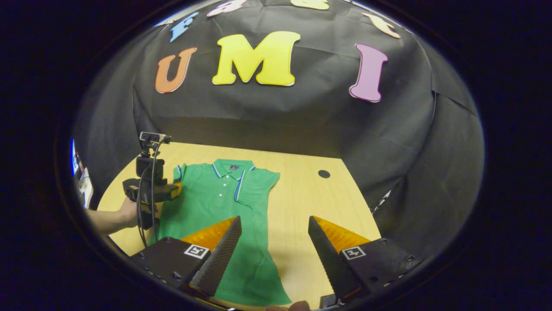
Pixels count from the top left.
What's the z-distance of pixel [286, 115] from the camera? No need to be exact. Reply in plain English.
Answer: It's roughly 53 centimeters from the lens.
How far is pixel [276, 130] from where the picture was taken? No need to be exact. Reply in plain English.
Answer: Its depth is about 58 centimeters.
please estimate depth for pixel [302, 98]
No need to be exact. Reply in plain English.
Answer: It's 47 centimeters away.
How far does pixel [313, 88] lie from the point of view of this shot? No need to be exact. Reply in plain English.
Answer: Approximately 44 centimeters.
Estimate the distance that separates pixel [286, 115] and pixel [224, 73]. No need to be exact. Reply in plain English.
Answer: Close to 34 centimeters.
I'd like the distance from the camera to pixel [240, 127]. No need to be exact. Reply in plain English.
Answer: Its depth is about 58 centimeters.
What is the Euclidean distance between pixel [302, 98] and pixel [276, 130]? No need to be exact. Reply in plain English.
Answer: ~19 centimeters
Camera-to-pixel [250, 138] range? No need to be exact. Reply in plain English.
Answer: I'd estimate 62 centimeters.
